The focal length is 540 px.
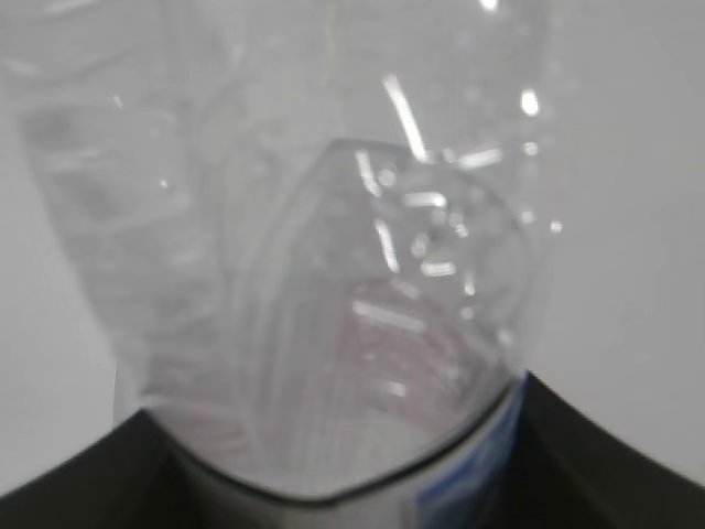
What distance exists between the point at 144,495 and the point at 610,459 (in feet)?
0.199

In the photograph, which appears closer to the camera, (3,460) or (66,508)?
(66,508)

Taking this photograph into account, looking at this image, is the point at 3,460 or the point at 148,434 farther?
the point at 3,460

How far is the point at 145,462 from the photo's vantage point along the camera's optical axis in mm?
73

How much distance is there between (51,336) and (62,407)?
4.4 centimetres

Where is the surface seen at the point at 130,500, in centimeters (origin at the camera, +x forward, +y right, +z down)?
(6.5, -2.7, 3.0)

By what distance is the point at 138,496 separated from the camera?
6.6cm

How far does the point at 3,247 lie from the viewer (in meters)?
0.335

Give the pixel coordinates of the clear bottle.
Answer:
(310, 274)

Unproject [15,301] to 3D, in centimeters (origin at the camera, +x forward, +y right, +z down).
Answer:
(33.9, -21.1, 3.5)

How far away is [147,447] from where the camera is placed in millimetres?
77

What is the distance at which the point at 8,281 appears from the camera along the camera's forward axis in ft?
1.109

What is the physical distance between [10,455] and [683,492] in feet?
1.251

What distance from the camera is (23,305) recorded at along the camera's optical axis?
13.31 inches

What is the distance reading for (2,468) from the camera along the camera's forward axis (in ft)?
1.084

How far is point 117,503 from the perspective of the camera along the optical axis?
64 millimetres
